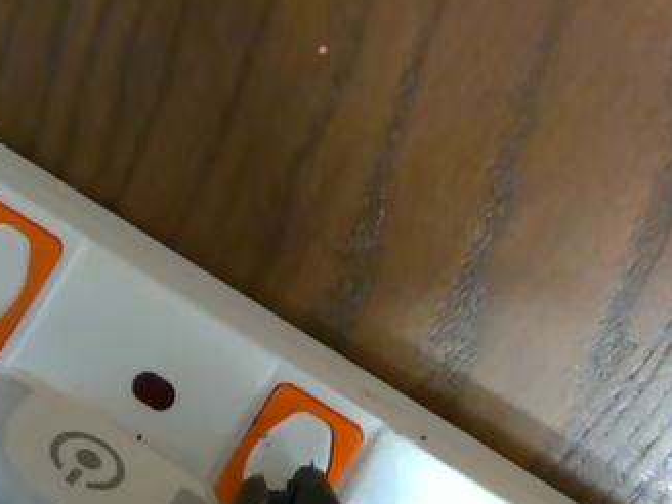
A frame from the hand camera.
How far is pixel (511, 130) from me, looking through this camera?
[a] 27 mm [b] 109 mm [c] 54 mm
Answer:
[b]
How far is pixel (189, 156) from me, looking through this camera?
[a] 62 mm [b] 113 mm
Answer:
[b]
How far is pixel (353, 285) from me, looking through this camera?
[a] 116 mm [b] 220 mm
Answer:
[a]
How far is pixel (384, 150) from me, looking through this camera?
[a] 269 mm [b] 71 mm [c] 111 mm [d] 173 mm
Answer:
[c]
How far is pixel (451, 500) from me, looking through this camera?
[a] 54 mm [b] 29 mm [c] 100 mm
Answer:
[c]
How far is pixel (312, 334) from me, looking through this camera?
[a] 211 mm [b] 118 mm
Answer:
[b]
